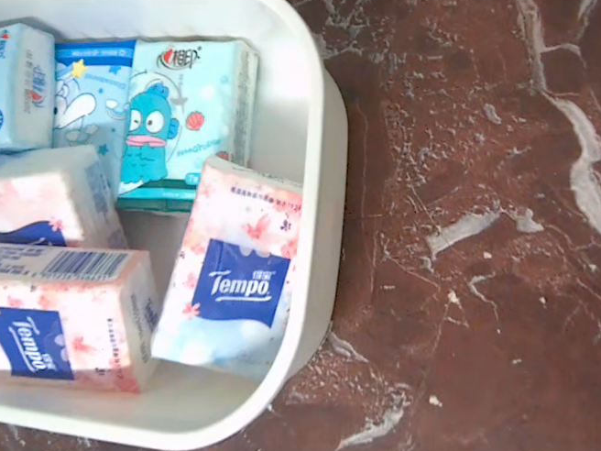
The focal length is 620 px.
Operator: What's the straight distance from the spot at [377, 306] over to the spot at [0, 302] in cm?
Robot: 15.0 centimetres
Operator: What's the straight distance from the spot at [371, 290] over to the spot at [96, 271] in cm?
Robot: 11.2 centimetres
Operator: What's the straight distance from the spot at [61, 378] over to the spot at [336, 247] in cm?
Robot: 12.2 centimetres
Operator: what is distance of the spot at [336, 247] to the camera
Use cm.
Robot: 26.8 centimetres
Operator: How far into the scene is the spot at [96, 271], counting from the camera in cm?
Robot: 26.5 centimetres
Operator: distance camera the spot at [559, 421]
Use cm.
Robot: 24.4 centimetres
